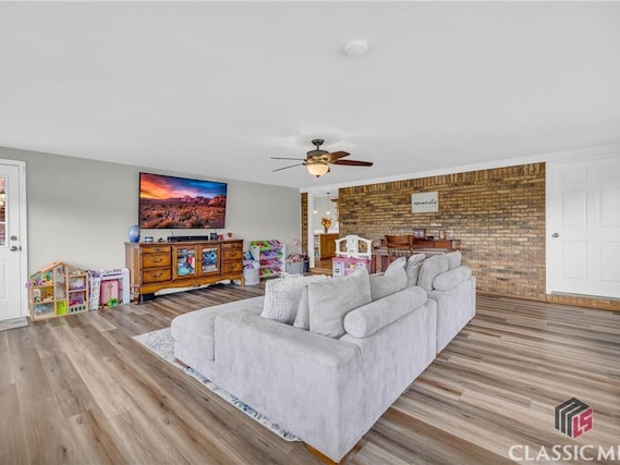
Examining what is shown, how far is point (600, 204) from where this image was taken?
4.57 metres

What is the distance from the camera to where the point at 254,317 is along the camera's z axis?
6.77ft

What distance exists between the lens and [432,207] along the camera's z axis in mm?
6033

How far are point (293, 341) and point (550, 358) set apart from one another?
2597 millimetres

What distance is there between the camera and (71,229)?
435 cm

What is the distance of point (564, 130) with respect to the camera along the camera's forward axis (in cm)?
363

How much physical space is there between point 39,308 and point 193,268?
2.15 meters

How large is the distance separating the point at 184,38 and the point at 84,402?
8.19 ft

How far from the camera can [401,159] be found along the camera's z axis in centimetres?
493

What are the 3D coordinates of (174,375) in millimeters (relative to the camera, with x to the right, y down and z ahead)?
(-1124, 1182, 2436)

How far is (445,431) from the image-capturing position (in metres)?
1.84

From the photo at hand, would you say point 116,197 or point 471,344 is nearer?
point 471,344

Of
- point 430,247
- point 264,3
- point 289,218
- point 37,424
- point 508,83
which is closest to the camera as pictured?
point 264,3

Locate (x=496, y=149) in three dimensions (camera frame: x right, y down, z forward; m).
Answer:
(2.65, -1.19, 4.45)

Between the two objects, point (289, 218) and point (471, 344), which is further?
point (289, 218)

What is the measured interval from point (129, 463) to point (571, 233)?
6.01 m

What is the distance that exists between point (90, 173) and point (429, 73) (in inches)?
192

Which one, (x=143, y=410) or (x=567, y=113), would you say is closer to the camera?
(x=143, y=410)

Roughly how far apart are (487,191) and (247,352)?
17.1 feet

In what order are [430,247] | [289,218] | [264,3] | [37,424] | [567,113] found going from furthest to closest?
[289,218] > [430,247] > [567,113] > [37,424] > [264,3]

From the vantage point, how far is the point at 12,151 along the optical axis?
383 cm

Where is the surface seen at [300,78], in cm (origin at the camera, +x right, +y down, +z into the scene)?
(-8, -114, 224)

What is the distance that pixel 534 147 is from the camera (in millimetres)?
4402
